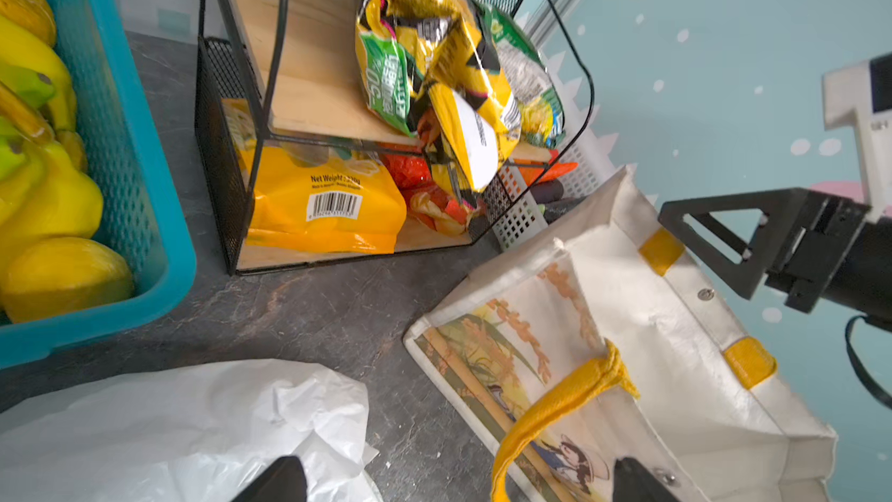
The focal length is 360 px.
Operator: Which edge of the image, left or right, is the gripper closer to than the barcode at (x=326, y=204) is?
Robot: Right.
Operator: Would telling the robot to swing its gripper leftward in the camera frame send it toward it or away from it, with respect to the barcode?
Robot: Toward it.
